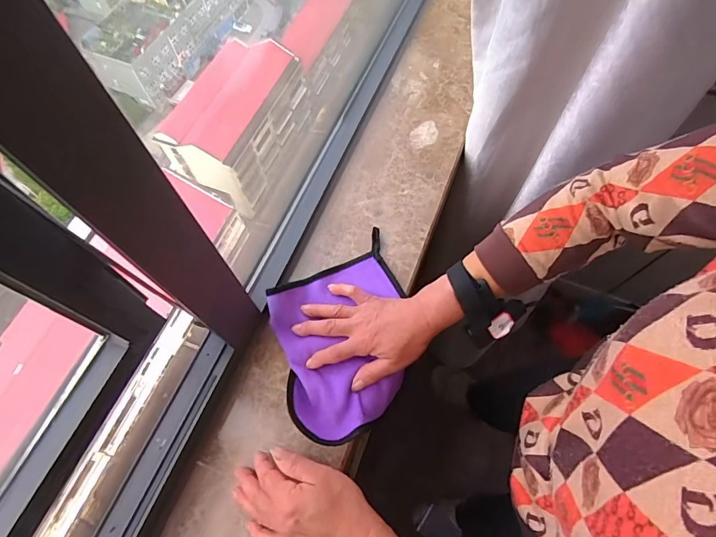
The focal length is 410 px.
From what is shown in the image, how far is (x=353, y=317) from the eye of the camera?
1.638 feet

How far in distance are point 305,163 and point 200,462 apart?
509mm

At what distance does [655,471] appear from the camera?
0.722 ft

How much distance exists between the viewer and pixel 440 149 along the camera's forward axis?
2.125ft

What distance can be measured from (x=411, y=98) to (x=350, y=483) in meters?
0.59

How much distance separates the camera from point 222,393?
50.0 cm

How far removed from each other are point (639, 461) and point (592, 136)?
0.39 metres

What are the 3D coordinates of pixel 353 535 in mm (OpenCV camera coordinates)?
(-4, 238, 368)

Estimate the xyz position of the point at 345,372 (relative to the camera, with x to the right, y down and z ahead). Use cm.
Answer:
(-1.4, 12.5, 49.6)

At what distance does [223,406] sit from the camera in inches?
19.44

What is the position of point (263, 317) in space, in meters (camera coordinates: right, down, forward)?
(-0.123, 0.064, 0.536)

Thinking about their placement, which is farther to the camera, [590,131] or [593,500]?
[590,131]

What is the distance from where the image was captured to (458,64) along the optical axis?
2.405 feet

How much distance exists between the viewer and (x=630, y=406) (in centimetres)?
25.1

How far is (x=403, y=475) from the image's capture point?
1.22 m

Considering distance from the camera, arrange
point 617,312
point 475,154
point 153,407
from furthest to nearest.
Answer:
point 617,312 → point 475,154 → point 153,407

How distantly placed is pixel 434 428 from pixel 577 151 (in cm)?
105.0

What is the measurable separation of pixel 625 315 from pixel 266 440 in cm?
130.1

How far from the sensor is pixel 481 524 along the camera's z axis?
114.5 cm

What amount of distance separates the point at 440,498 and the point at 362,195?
985 millimetres

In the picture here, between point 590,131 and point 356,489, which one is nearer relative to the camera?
point 356,489

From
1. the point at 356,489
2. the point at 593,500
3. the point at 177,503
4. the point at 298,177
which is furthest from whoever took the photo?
the point at 298,177

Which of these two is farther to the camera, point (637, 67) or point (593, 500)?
point (637, 67)
